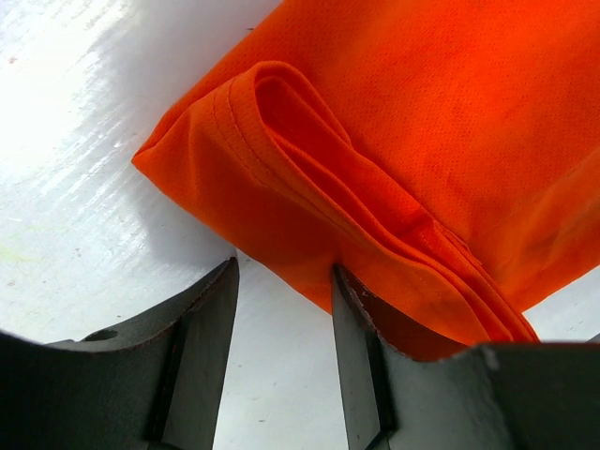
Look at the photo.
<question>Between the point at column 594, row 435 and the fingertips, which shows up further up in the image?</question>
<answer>the fingertips</answer>
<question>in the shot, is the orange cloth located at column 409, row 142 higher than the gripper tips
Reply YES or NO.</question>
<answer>YES</answer>
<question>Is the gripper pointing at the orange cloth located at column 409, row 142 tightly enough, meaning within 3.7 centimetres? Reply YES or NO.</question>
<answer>NO</answer>
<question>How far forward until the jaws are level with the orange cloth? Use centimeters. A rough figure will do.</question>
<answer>3</answer>
